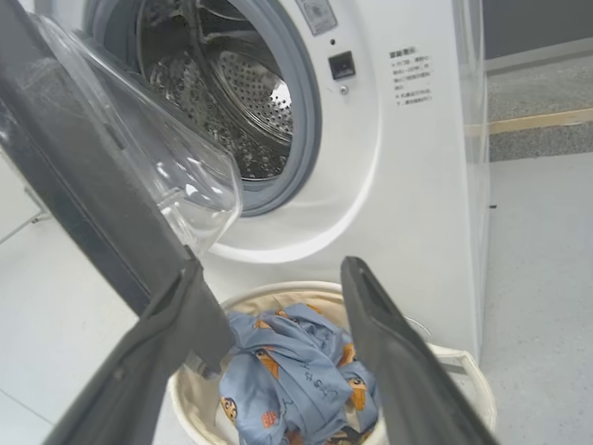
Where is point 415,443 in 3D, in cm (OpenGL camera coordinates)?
(2.3, -4.2, -6.4)

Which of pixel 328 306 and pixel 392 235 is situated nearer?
pixel 392 235

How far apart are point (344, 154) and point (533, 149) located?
0.829 m

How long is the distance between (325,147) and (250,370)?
0.323m

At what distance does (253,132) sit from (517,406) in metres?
0.814

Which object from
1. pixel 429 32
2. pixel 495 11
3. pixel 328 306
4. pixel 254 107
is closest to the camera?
pixel 429 32

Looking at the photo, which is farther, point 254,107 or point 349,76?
point 254,107

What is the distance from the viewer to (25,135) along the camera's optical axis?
0.523 ft

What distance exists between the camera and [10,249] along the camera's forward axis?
2032 mm

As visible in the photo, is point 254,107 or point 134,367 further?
point 254,107

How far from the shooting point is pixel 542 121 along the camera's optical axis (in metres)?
0.947

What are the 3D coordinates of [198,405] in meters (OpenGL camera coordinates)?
(-0.142, -0.264, -0.475)

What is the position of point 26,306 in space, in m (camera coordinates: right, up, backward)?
(-1.120, -0.345, -1.327)

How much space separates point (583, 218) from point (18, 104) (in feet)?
3.232

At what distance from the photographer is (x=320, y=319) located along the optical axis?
507 mm

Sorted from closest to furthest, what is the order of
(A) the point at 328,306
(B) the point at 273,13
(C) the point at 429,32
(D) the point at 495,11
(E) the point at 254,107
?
(C) the point at 429,32, (B) the point at 273,13, (A) the point at 328,306, (E) the point at 254,107, (D) the point at 495,11

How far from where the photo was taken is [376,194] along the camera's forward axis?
1.359ft

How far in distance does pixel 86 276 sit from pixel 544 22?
185.4cm

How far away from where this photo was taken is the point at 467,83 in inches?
13.39

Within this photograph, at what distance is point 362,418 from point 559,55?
1.300 meters

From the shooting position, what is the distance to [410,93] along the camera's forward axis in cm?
33.3

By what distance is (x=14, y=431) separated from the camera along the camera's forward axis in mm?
768

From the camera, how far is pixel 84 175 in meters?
0.169
